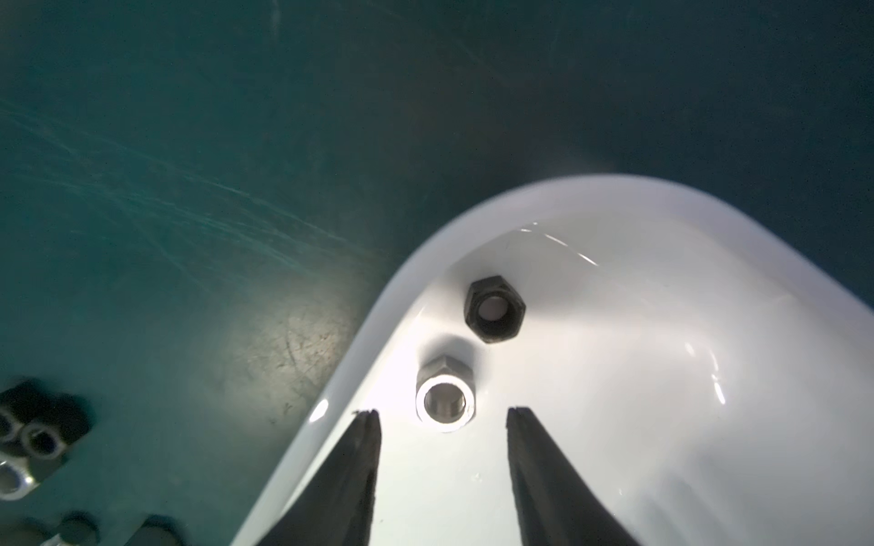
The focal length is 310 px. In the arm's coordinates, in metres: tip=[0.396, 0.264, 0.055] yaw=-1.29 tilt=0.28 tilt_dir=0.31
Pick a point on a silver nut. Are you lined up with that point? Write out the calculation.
Silver nut: pixel (444, 400)
Spot straight below the gripper: (448, 389)
Gap right in the picture: about -0.001 m
Gap up in the picture: about -0.004 m
Picture right, in the arm's axes = (cos(yaw), sin(yaw)) = (cos(-1.29), sin(-1.29)) = (0.277, -0.961)
Picture up, in the arm's axes = (-sin(yaw), cos(yaw)) = (0.961, 0.277)
Move = gap right * picture right + gap up * picture up = -0.001 * (0.277, -0.961) + (-0.004) * (0.961, 0.277) = (-0.004, 0.000) m
Target = tip + move = (0.396, 0.264) + (-0.004, 0.000) = (0.392, 0.264) m
Distance to move = sqrt((-0.004)^2 + 0.000^2) = 0.004 m
Lined up (within 0.02 m)? 0.004 < 0.02, so yes
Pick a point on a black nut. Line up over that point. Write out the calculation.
Black nut: pixel (495, 310)
Spot straight below the gripper: (448, 389)
Gap right in the picture: about 0.017 m
Gap up in the picture: about 0.031 m
Picture right, in the arm's axes = (cos(yaw), sin(yaw)) = (cos(-1.29), sin(-1.29)) = (0.277, -0.961)
Picture up, in the arm's axes = (-sin(yaw), cos(yaw)) = (0.961, 0.277)
Move = gap right * picture right + gap up * picture up = 0.017 * (0.277, -0.961) + 0.031 * (0.961, 0.277) = (0.034, -0.008) m
Target = tip + move = (0.396, 0.264) + (0.034, -0.008) = (0.430, 0.256) m
Distance to move = sqrt(0.034^2 + (-0.008)^2) = 0.035 m
Lined up before moving (within 0.02 m)? 0.035 >= 0.02, so no
